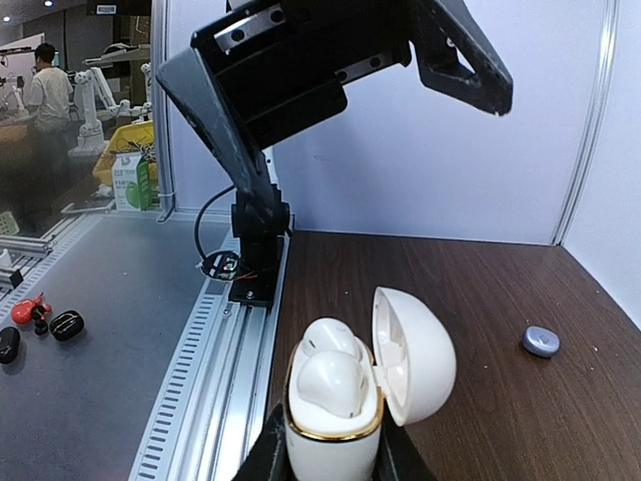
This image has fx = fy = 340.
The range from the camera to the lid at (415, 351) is 3 in.
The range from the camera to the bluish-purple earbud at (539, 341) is 17 in.
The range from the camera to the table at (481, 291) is 22 in.
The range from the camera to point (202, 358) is 16 in.
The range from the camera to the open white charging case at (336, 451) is 2 in.
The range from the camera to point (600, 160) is 25 in.
